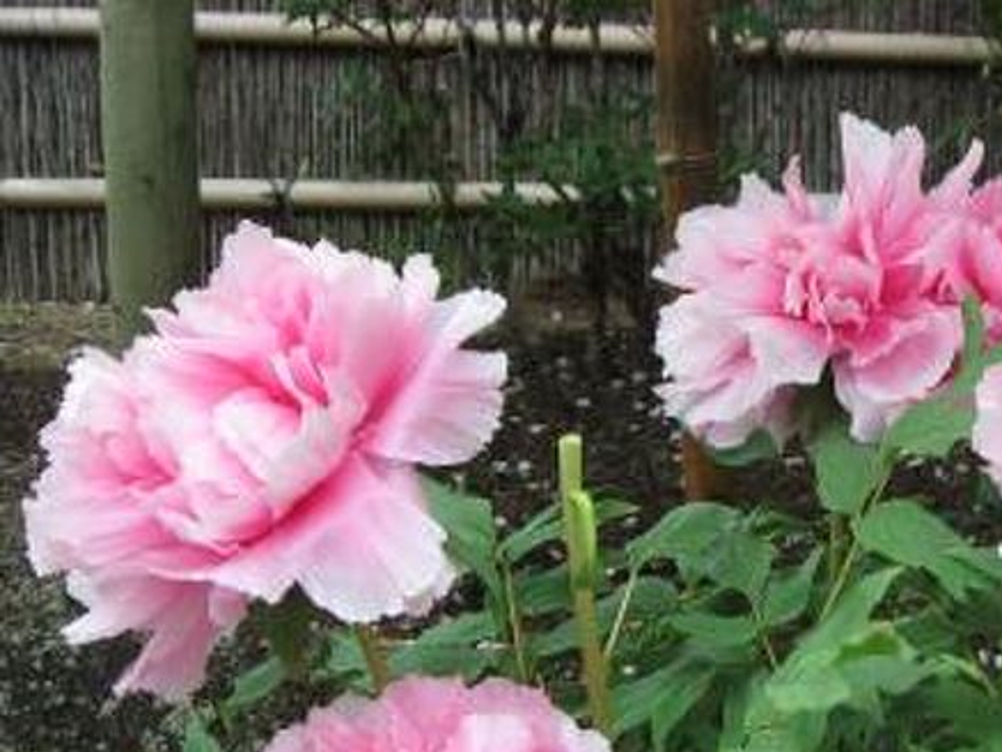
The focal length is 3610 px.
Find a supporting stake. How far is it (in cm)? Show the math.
Pixel: (585, 581)
Edges: (567, 434), (601, 732)
Span in pixels = √((601 − 567)² + (732 − 434)²) = 300 px
Physical span ≈ 12.0 cm
Distance = focal length × physical span / span in pixels = 3610 × 12.0 / 300 = 144.4 cm
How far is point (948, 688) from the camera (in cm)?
148.5
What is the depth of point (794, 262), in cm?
152.5
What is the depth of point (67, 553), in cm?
136.7
